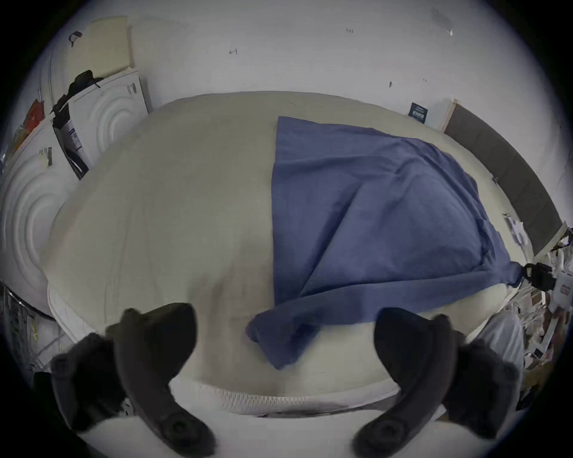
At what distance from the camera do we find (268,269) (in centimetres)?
16.7

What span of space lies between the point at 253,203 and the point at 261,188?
29 millimetres

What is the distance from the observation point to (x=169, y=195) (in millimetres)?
221

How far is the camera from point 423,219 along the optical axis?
21.9 cm

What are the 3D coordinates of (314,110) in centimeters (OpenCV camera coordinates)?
(9.6, -41.7, 49.0)

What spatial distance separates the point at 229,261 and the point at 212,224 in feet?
0.18

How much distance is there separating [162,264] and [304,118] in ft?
1.58

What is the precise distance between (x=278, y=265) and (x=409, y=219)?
0.21m

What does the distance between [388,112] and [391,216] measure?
37.22 inches

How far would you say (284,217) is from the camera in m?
0.20

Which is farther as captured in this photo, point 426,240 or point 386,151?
point 386,151

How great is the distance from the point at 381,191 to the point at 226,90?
1.09 meters

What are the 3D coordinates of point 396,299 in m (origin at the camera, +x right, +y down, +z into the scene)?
(0.118, 0.075, 0.148)

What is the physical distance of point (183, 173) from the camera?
25.2 centimetres

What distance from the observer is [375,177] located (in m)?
0.26

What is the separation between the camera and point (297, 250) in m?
0.18

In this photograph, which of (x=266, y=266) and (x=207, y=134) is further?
(x=207, y=134)

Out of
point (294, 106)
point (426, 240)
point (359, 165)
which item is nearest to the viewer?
point (426, 240)

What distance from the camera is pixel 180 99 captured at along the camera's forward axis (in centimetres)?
74.7

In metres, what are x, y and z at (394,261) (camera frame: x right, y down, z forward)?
(0.134, 0.040, 0.182)

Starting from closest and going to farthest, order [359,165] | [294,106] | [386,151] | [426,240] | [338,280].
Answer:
[338,280] → [426,240] → [359,165] → [386,151] → [294,106]

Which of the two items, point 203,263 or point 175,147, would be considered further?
point 175,147

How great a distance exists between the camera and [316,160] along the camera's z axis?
0.27 metres
